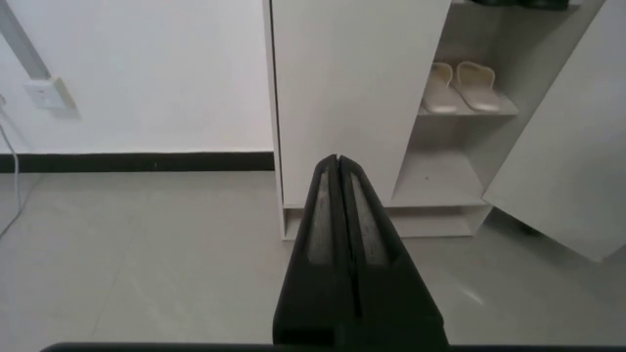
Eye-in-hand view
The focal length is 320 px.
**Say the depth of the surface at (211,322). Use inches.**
24.7 in

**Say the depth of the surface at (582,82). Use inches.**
18.8 in

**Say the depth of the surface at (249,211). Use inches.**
31.6 in

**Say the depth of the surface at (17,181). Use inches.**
33.8 in

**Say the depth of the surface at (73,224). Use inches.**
30.3 in

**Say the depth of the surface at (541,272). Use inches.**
28.3 in

